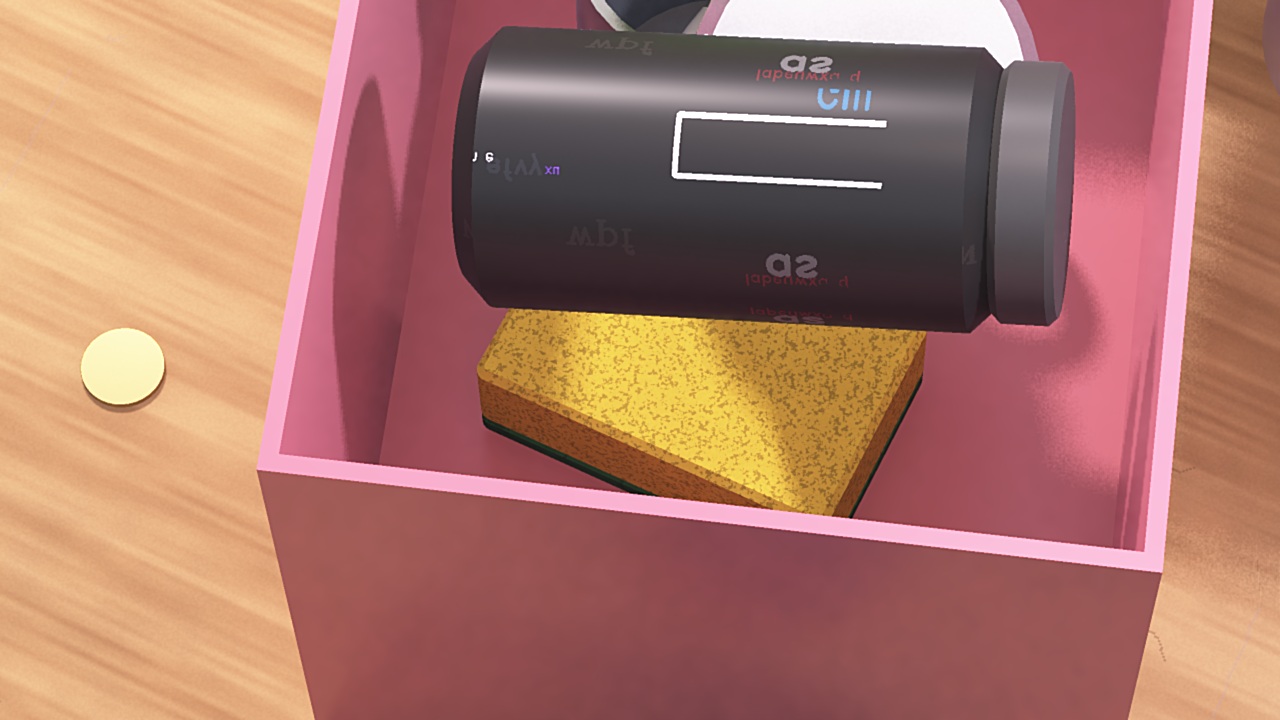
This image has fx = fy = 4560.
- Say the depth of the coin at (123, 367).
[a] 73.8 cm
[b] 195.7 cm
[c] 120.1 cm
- [c]
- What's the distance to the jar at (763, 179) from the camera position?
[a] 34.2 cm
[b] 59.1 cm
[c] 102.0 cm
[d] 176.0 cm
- [c]
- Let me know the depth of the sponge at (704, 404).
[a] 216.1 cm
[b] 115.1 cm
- [b]
